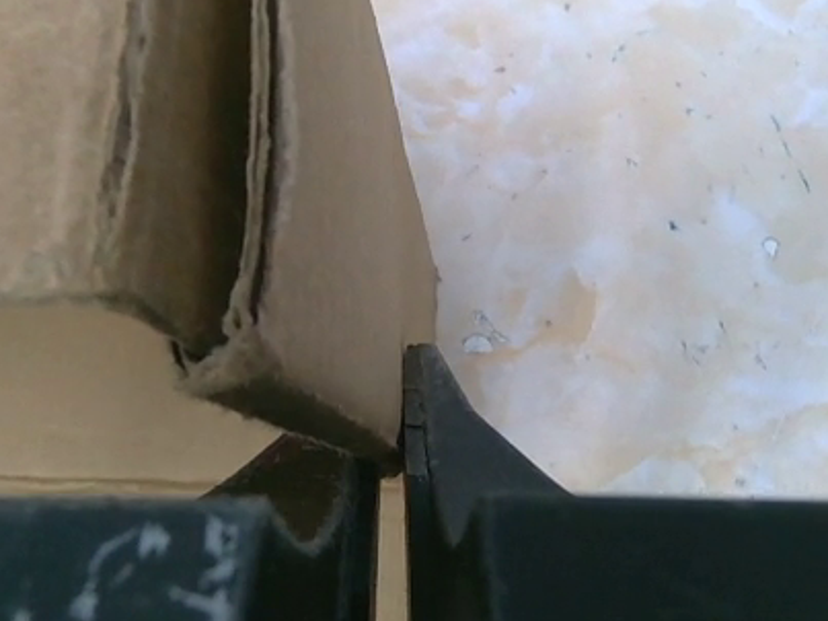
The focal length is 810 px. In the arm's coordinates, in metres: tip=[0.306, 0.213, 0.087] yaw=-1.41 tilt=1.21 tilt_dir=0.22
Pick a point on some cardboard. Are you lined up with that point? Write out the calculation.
Cardboard: at (70, 77)
Going straight down, the gripper lands at: (390, 379)
Offset right in the image: about -0.003 m
Offset up in the image: about -0.001 m
Image right, in the arm's axes = (cos(yaw), sin(yaw)) = (cos(-1.41), sin(-1.41)) = (0.160, -0.987)
Image up, in the arm's axes = (-sin(yaw), cos(yaw)) = (0.987, 0.160)
Move = offset right * image right + offset up * image up = -0.003 * (0.160, -0.987) + (-0.001) * (0.987, 0.160) = (-0.001, 0.003) m
Target = tip + move = (0.306, 0.213) + (-0.001, 0.003) = (0.305, 0.216) m
Distance to move = sqrt((-0.001)^2 + 0.003^2) = 0.003 m
Lined up (within 0.02 m)? 0.003 < 0.02, so yes
